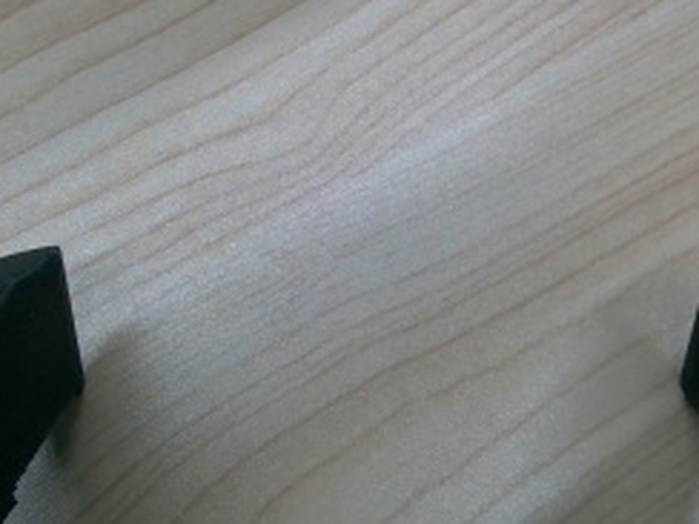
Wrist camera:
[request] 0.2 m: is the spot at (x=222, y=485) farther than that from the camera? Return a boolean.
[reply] False
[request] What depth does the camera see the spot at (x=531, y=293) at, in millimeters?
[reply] It's about 105 mm away.
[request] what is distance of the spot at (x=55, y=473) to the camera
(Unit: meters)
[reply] Maybe 0.091 m.
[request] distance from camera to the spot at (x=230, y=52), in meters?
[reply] The spot at (x=230, y=52) sits about 0.123 m away.
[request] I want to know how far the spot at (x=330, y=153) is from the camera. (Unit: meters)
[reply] Around 0.115 m.
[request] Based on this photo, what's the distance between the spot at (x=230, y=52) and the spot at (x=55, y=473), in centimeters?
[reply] roughly 8.2 cm
